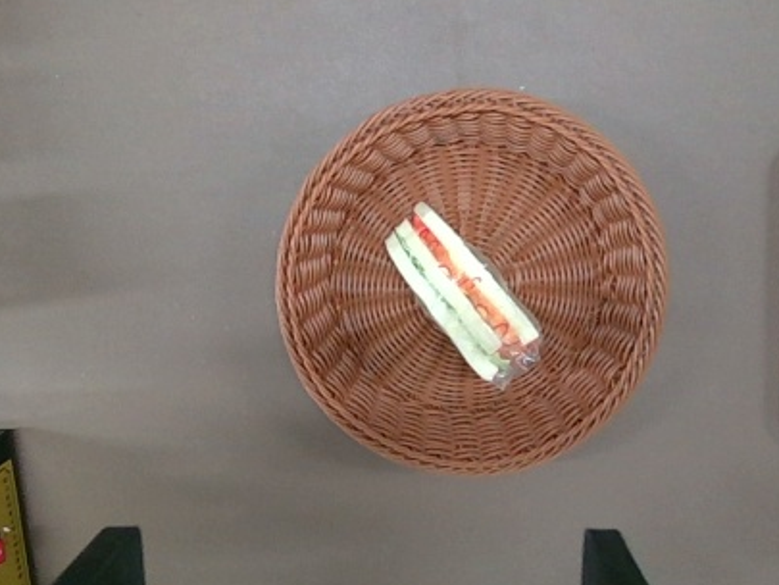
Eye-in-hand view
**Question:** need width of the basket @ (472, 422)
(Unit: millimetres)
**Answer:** about 291 mm

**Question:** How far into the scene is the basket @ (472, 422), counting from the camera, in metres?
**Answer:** about 0.616 m

